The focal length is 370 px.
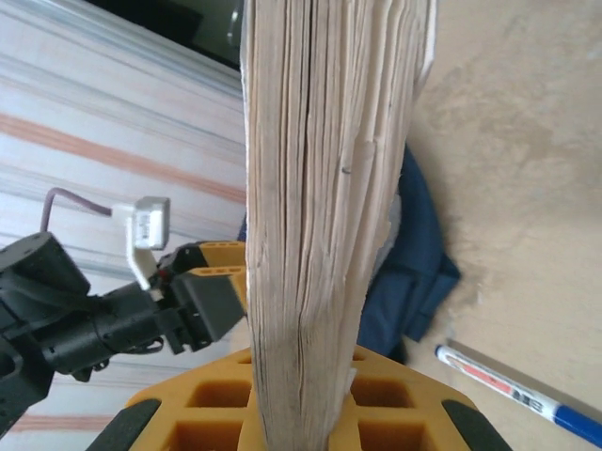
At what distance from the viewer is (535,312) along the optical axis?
27.7 centimetres

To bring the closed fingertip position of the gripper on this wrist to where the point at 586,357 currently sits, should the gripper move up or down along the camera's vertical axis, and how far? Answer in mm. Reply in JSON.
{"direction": "down", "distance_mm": 55}

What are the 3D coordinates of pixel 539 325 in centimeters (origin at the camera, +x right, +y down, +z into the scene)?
(17.9, 7.6, 27.3)

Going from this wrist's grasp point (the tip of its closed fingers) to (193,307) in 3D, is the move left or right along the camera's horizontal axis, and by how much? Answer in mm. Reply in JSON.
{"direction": "left", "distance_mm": 86}

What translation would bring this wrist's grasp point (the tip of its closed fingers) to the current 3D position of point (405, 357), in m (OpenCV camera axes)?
(0.108, 0.102, 0.280)

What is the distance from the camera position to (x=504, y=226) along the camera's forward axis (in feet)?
1.042

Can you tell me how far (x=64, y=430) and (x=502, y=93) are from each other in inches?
35.31

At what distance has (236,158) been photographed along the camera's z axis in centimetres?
84.1

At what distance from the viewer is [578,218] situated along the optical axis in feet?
0.881

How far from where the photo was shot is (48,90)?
0.669 meters

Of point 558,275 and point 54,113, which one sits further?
point 54,113

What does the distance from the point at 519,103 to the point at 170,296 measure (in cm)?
35.3

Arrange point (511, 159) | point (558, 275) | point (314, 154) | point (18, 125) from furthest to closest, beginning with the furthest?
1. point (18, 125)
2. point (511, 159)
3. point (558, 275)
4. point (314, 154)

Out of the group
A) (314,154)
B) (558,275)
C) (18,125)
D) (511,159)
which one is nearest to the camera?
(314,154)

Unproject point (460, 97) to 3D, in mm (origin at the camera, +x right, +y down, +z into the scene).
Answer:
(175, -137, 399)

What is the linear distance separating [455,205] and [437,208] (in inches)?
0.88

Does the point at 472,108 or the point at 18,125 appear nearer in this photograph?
the point at 472,108

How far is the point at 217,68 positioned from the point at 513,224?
2.315ft

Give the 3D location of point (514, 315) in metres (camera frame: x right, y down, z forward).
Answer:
(0.171, 0.073, 0.291)

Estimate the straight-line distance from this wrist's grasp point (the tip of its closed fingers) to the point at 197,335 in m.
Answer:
0.237

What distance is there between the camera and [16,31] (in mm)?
643

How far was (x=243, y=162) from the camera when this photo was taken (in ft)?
2.782

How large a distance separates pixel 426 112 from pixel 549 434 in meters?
0.336

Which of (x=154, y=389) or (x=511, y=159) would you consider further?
(x=511, y=159)

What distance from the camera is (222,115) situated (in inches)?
32.42

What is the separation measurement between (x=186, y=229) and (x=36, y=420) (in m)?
0.445

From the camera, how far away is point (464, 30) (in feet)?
1.378
